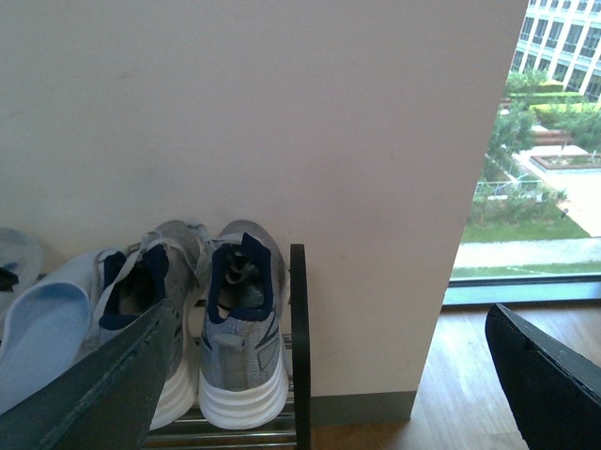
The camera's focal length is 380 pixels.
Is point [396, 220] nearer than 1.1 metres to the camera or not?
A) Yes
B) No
A)
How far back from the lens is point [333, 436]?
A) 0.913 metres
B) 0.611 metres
A)
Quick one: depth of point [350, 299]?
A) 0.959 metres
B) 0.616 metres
B)
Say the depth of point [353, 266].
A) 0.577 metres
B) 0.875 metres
A)
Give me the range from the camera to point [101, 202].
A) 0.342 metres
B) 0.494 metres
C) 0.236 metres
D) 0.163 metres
B)
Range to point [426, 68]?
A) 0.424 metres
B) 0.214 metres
A)
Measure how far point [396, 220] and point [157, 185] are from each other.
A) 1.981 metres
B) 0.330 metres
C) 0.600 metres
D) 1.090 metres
B)
